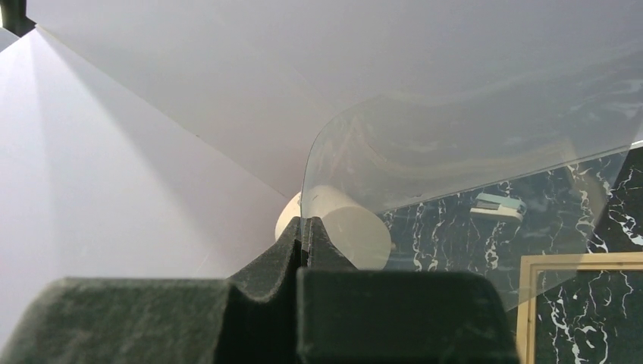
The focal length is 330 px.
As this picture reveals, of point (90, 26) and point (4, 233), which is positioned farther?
point (90, 26)

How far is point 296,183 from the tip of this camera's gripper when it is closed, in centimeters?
87.7

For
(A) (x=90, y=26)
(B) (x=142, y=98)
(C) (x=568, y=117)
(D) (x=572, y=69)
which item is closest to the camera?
(D) (x=572, y=69)

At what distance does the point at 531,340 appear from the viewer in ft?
1.66

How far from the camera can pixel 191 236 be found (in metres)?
0.86

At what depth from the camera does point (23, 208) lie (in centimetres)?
66.0

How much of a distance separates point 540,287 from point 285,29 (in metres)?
0.64

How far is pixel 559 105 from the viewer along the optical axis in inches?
22.03

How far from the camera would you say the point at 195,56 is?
2.406 feet

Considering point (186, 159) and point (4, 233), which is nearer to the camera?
point (4, 233)

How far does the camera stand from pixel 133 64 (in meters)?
0.80

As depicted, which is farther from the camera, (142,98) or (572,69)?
(142,98)

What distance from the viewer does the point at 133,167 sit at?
820 mm

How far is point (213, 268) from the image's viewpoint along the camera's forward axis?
87.5 centimetres

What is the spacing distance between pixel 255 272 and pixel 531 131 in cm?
68.1

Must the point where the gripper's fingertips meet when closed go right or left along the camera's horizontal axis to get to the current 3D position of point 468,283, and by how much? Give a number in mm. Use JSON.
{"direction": "right", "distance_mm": 23}

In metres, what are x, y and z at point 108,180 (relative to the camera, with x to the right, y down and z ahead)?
(-0.509, -0.011, 0.775)

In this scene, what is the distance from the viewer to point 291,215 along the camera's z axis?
2.614 ft

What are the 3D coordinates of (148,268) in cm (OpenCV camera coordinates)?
(-41.2, 19.7, 77.7)

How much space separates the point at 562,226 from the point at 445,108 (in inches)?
11.61

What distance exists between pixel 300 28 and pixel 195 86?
341mm

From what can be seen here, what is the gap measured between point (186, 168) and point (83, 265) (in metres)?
0.33

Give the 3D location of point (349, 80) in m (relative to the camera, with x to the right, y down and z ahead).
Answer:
(0.056, -0.213, 0.663)

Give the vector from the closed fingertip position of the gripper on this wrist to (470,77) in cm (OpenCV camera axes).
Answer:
(26.9, -20.7, 42.5)

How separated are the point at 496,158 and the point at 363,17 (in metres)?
0.37

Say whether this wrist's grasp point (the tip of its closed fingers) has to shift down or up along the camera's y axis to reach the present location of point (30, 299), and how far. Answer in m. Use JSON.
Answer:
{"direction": "down", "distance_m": 0.202}

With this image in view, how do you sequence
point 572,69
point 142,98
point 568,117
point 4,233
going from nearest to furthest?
1. point 572,69
2. point 568,117
3. point 4,233
4. point 142,98
